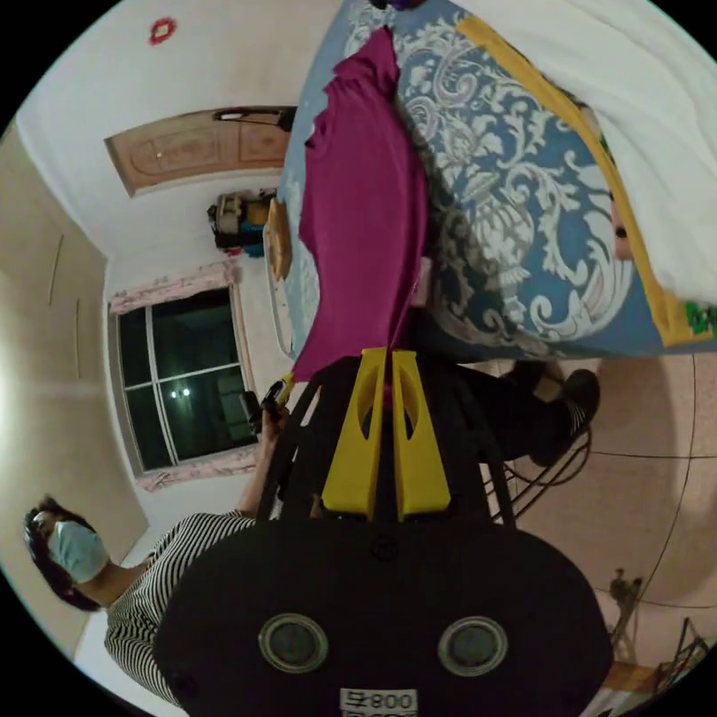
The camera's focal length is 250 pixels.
Question: Check: the spot at pixel (260, 287) nearer than 3 metres to camera? Answer yes or no.
Answer: no

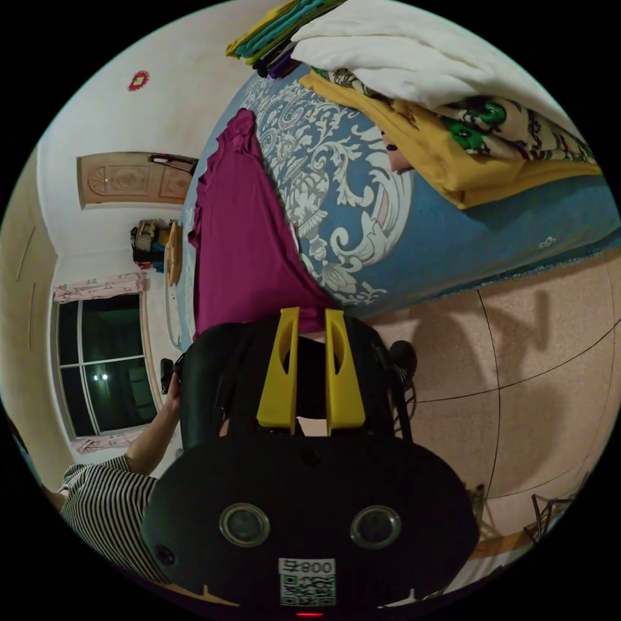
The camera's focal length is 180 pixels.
Question: Check: the spot at pixel (394, 286) nearer than 0.2 metres to camera? Answer yes or no.
Answer: no

